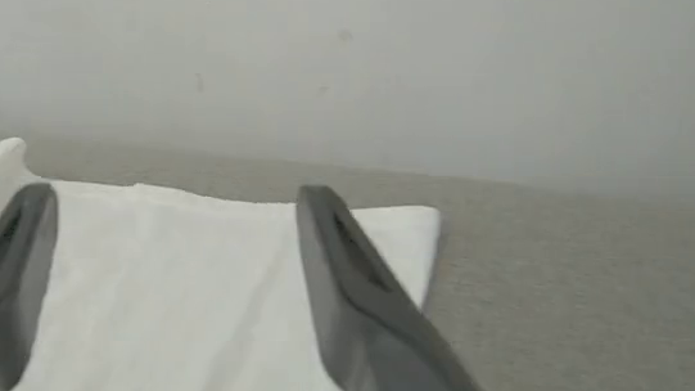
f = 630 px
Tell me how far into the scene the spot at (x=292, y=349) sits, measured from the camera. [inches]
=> Estimated at 11.0 inches.
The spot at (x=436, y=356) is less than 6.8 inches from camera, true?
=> yes
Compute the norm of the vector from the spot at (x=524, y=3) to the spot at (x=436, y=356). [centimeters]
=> About 40.6 centimeters.
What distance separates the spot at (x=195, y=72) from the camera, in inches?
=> It's roughly 20.8 inches from the lens.
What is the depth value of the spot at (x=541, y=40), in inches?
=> Estimated at 18.1 inches.
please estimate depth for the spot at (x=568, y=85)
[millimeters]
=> Roughly 478 millimeters from the viewpoint.
